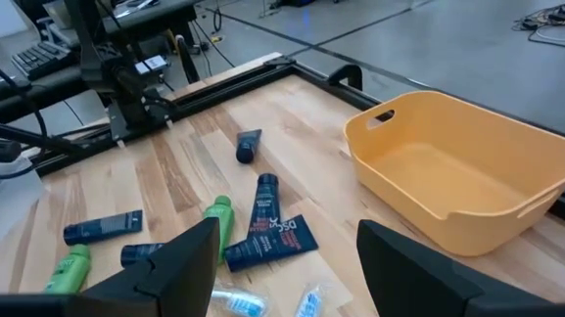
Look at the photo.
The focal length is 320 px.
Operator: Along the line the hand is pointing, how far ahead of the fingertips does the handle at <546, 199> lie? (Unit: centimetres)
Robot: 15.4
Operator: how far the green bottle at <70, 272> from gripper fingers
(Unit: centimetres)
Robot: 37.8
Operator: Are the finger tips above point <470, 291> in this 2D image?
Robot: yes
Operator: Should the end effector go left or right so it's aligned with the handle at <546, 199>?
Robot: right
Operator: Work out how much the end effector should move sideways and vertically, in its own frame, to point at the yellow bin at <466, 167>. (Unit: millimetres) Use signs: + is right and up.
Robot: (249, -72)
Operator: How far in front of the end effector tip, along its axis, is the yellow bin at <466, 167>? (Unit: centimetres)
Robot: 28.1
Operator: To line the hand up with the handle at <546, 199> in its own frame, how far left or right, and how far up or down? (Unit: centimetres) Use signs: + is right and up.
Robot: (23.8, -5.8)
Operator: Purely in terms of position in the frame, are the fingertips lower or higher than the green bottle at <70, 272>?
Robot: higher
